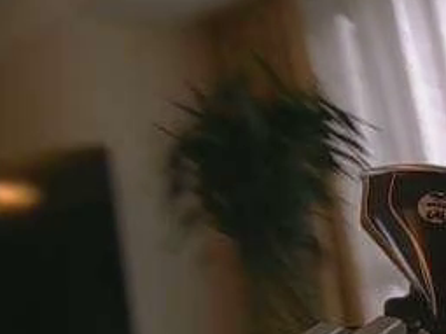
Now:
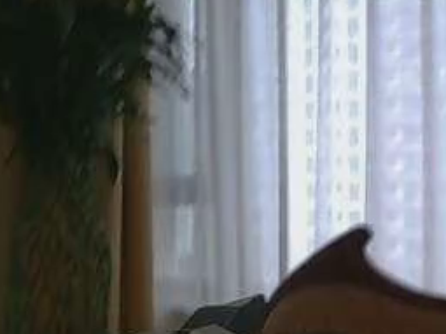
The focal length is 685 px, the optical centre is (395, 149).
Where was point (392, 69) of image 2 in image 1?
out of view
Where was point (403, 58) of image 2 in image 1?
out of view
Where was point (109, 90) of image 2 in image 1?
[304, 184]
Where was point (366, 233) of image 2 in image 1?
out of view
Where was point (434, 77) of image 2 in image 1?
out of view
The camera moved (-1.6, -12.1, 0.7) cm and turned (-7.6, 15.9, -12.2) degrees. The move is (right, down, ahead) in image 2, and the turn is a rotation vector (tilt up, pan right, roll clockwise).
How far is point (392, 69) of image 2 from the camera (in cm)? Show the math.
Same point in image 1: out of view, so can't triangulate
Estimated depth: about 244.5 cm
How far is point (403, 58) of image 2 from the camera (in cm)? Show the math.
Same point in image 1: out of view, so can't triangulate
Estimated depth: about 243.4 cm
